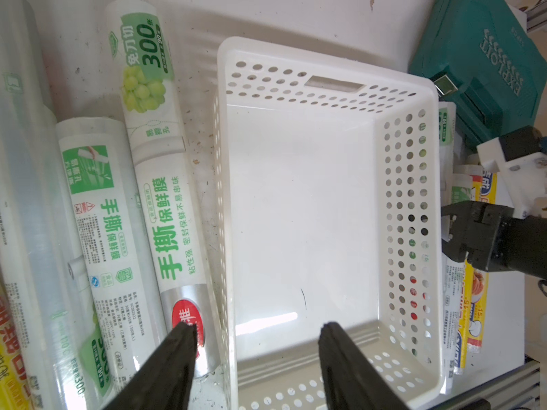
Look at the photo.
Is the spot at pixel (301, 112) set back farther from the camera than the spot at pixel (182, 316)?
Yes.
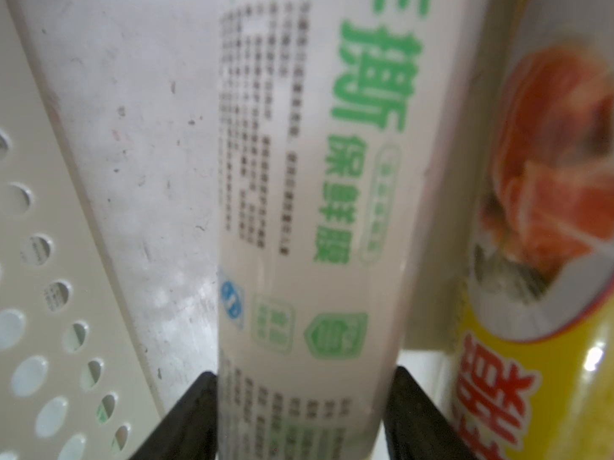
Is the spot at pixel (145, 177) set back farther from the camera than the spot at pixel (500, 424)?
Yes.
